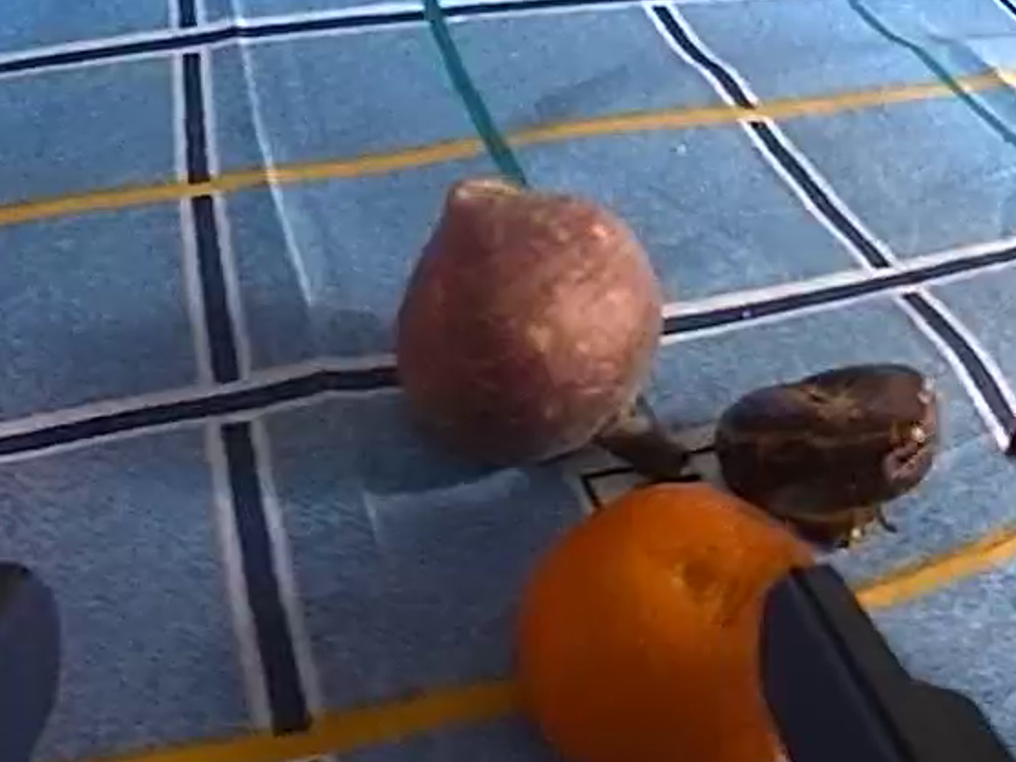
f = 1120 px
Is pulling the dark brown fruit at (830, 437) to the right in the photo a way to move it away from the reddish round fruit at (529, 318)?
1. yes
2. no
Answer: 1
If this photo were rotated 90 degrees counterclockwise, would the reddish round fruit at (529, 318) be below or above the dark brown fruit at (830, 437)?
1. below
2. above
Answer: 1
